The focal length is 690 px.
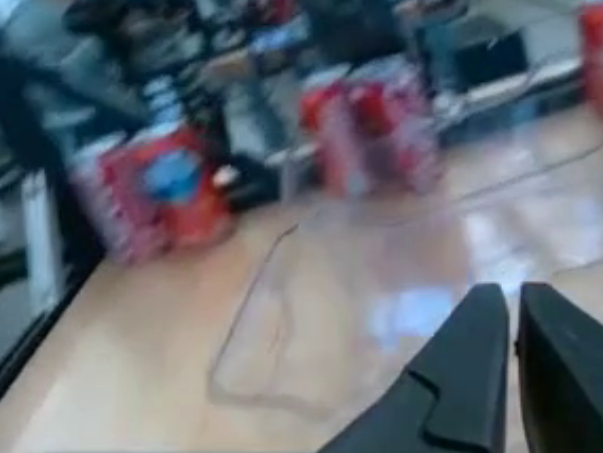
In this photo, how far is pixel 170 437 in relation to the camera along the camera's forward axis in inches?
17.52

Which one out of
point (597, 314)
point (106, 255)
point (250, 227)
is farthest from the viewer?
point (106, 255)

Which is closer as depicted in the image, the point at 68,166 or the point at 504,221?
the point at 504,221

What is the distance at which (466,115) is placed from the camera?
29.26 inches

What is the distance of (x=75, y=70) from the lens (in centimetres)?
76.8

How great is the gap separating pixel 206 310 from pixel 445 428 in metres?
0.53

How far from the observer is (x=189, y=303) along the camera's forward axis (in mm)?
609

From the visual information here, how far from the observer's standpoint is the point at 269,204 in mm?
759

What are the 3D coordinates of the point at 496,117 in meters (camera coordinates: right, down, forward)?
(0.215, -0.121, 0.738)

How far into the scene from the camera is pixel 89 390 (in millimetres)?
539

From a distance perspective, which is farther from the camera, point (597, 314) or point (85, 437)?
point (85, 437)

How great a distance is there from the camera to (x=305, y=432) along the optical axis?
0.39m

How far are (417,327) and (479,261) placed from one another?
0.08 metres

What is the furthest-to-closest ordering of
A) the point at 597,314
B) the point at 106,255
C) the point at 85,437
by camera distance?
1. the point at 106,255
2. the point at 85,437
3. the point at 597,314

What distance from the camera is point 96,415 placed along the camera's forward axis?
502 millimetres

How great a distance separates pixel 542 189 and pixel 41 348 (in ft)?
1.46

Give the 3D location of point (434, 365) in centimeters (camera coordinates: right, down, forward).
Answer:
(1.5, 1.6, 7.7)

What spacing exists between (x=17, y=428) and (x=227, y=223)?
282mm

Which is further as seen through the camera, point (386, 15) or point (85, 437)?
point (386, 15)

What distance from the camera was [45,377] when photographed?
0.59 meters

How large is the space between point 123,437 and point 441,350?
0.42 meters

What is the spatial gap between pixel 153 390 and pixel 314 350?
0.12 metres

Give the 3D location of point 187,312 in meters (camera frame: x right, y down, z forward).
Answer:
(-0.089, 0.069, 0.594)
